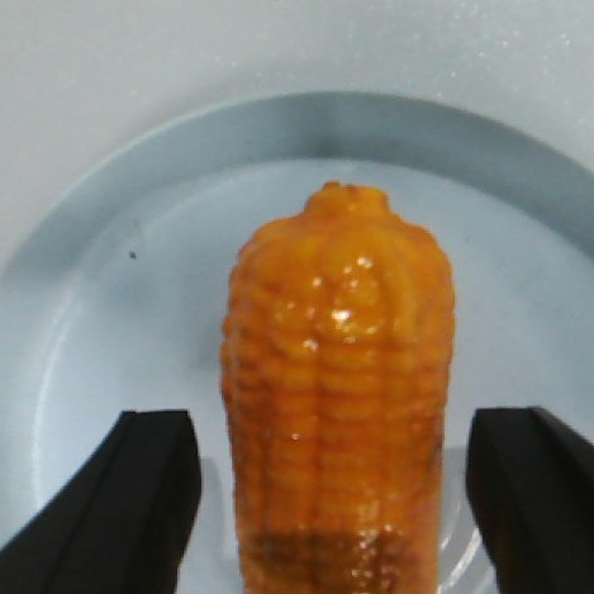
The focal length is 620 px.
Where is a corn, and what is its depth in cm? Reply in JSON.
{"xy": [340, 322], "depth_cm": 10.3}
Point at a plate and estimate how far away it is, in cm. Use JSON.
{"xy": [588, 322], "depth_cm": 15.0}
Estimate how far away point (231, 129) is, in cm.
14.5
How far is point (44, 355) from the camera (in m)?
0.159
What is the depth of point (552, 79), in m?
0.147
